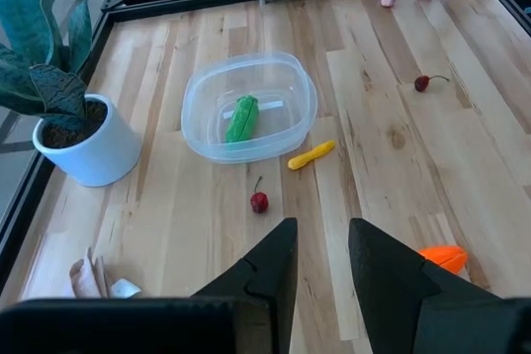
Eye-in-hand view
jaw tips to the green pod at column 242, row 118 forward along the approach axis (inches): 13.4
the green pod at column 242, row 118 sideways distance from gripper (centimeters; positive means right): -8.9
